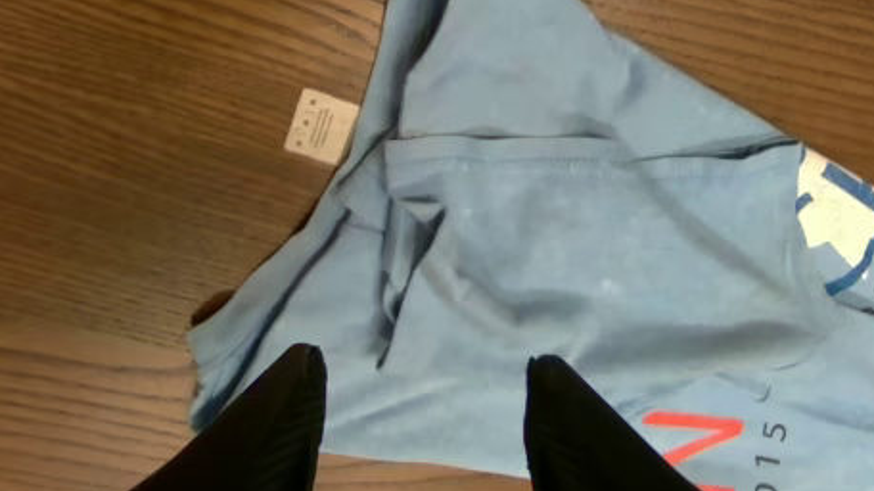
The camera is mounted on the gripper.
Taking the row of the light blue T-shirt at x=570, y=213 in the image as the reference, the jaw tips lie below it.
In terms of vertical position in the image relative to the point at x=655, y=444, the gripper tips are further up.
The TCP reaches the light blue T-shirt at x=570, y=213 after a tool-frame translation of 2.5 inches to the right, 2.8 inches down and 6.5 inches forward.
